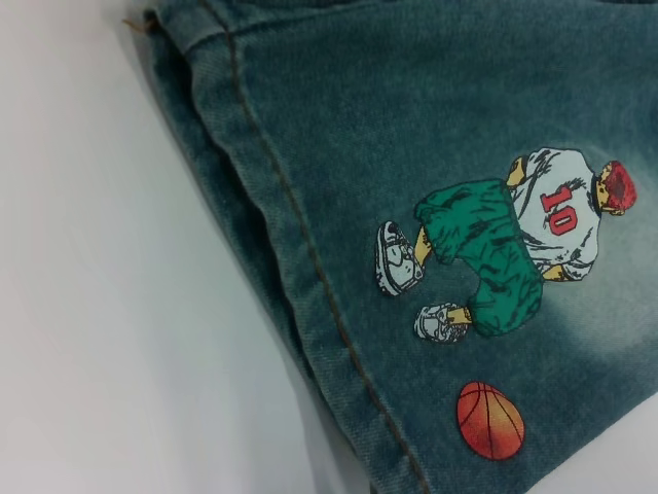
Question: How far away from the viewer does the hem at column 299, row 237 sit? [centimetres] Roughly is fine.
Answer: around 19 centimetres

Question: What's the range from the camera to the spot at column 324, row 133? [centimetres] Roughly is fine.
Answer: around 20 centimetres

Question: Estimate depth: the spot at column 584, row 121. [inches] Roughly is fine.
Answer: around 12 inches

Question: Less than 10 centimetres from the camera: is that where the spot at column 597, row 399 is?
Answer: no

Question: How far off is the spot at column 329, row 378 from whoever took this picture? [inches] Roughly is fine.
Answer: around 7 inches

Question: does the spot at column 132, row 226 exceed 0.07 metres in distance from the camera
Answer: yes

